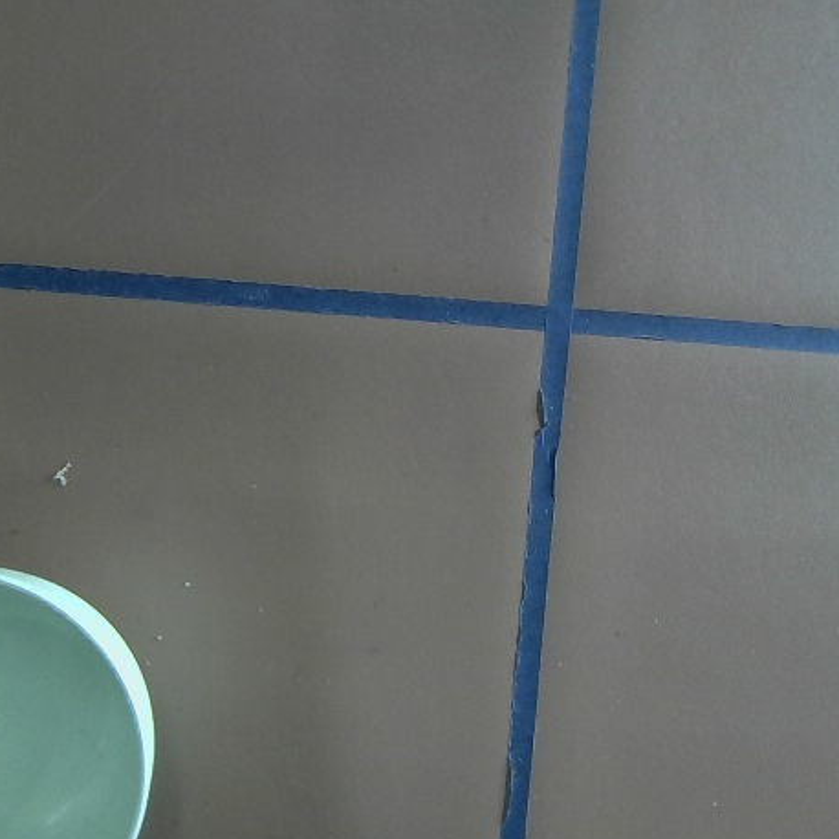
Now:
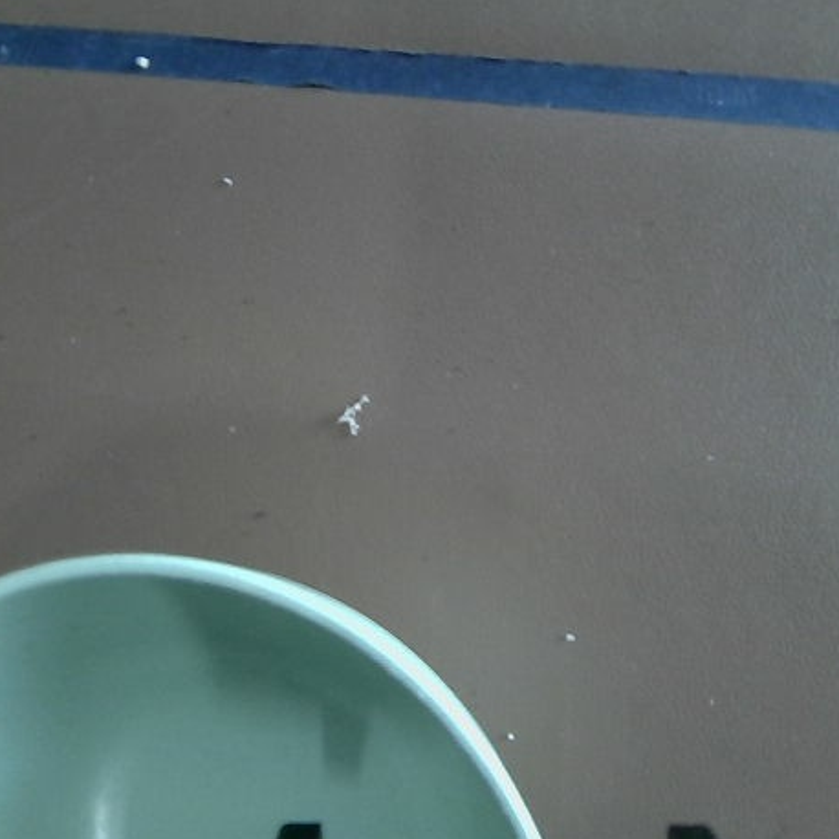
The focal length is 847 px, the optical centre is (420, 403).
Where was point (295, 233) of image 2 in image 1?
[22, 373]
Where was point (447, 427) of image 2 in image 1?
[115, 477]
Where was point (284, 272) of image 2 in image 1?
[17, 395]
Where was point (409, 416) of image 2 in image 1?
[94, 473]
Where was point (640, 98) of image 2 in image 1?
[208, 295]
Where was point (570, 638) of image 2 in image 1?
[187, 584]
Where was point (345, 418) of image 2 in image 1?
[58, 476]
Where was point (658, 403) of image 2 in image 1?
[226, 459]
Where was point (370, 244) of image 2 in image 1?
[65, 378]
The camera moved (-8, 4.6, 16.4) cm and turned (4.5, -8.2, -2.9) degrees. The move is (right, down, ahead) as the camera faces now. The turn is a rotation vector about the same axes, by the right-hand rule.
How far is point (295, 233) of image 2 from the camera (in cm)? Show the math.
Same point in image 1: (22, 373)
Lens distortion: small
With the camera's turn undone = (22, 373) rotated by (-4.5, 8.2, 2.9) degrees = (162, 423)
Shift in y = 423 − 233 = 190 px
Pixels from centre = 423 − 403 = 20 px
Depth = (focal length × move down − pixels from centre × move ahead) ÷ shift = (847 × 4.6 − 20 × 16.4) ÷ 190 = (3896.2 − 328) ÷ 190 = 3568.2 ÷ 190 = 18.8 cm
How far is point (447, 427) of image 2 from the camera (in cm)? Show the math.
Same point in image 1: (115, 477)
Lens distortion: small
With the camera's turn undone = (115, 477) rotated by (-4.5, 8.2, 2.9) degrees = (239, 528)
Shift in x = 239 − 447 = -208 px
Pixels from centre = 239 − 420 = -181 px
Depth = (focal length × move right − pixels from centre × move ahead) ÷ shift = (847 × (-8) − (-181) × 16.4) ÷ (-208) = (-6776 − (-2968.4)) ÷ (-208) = -3807.6 ÷ (-208) = 18.3 cm
